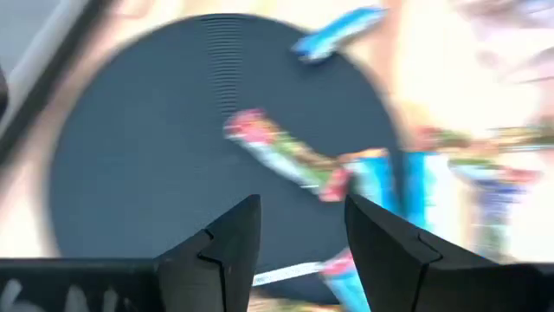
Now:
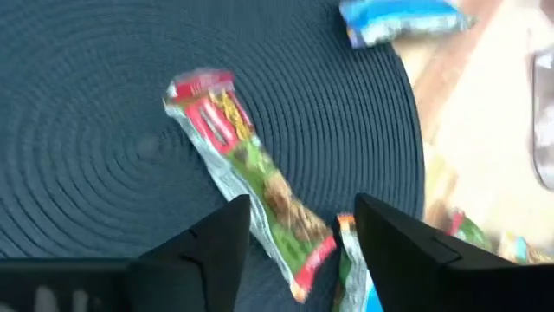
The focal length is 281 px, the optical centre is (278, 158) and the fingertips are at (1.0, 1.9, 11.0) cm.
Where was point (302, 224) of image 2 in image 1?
[319, 163]
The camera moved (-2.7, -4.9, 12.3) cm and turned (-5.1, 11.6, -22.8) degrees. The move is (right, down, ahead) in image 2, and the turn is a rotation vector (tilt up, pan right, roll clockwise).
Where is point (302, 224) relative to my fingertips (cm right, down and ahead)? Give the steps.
Match in image 1: (319, 163)
Lens distortion: small
Corrected for the turn = (319, 163) rotated by (5.1, -11.6, 22.8) degrees = (263, 143)
Shift in y = 143 − 224 = -81 px
Pixels from centre = 143 − 158 = -15 px
Depth = (focal length × move down − pixels from centre × move ahead) ÷ shift = (281 × (-4.9) − (-15) × 12.3) ÷ (-81) = (-1376.9 − (-184.5)) ÷ (-81) = -1192.4 ÷ (-81) = 14.7 cm
Right of the camera = (x − centre x) × depth ÷ focal length = (302 − 278) × 14.7 ÷ 281 = 1.3 cm
Down from the camera = (y − centre y) × depth ÷ focal length = (224 − 158) × 14.7 ÷ 281 = 3.5 cm
From the fingertips = (right, down, depth) − fingertips = (1.3, 3.5, 14.7) − (1.0, 1.9, 11.0) = (0.3, 1.6, 3.7) cm
Between the fingers? no
